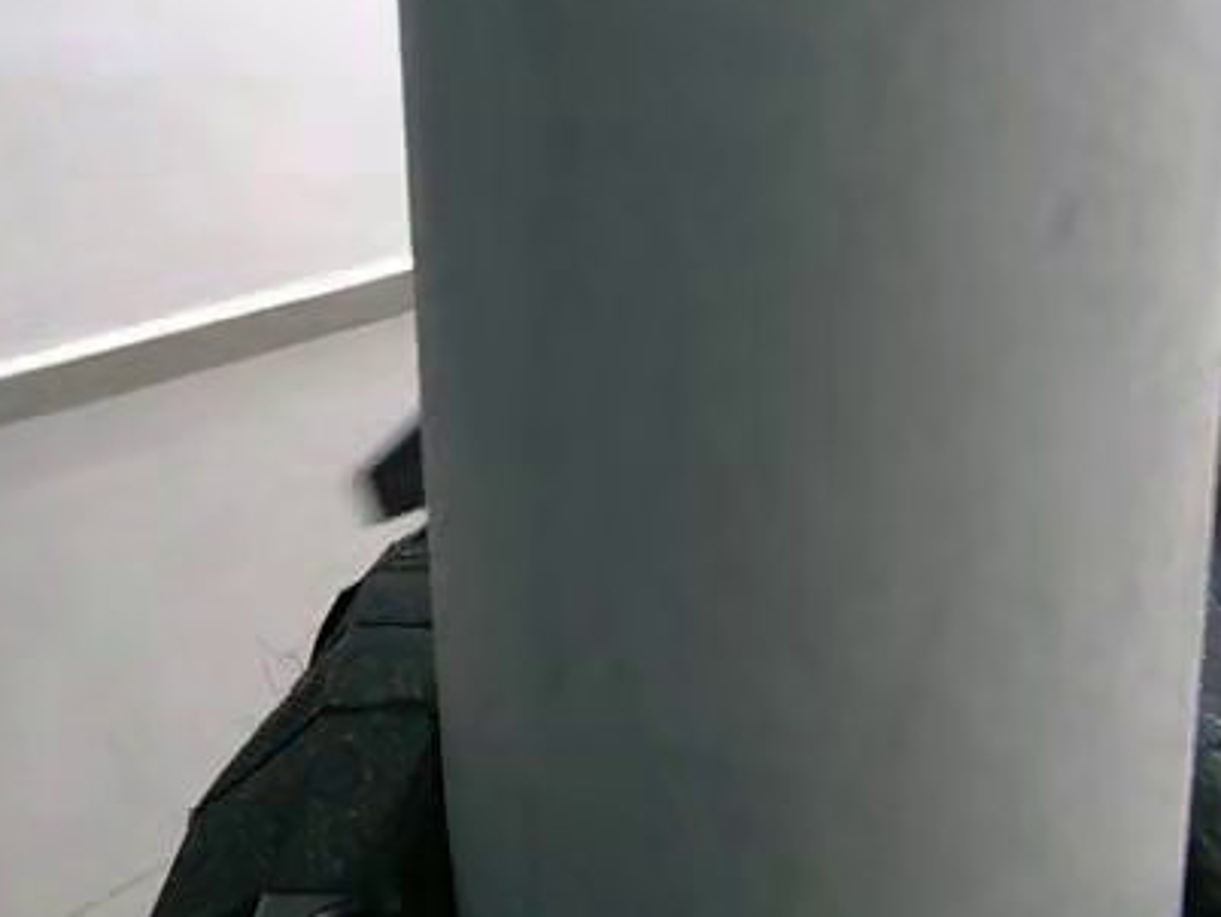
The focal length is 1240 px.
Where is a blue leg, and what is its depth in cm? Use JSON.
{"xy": [827, 417], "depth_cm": 5.2}
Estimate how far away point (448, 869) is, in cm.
6.4
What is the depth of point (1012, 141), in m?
0.052
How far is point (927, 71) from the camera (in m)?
0.052
